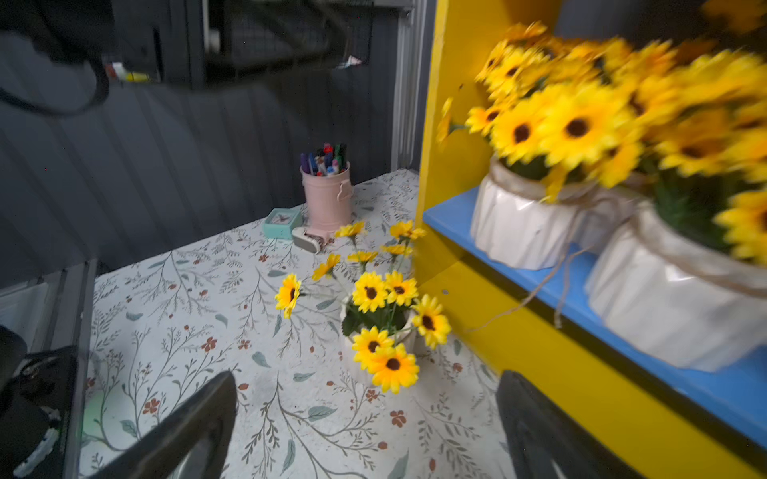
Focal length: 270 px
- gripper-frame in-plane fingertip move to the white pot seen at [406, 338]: 2.9 centimeters to the right, 9.8 centimeters down
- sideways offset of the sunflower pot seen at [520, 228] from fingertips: 13.5 centimeters to the right
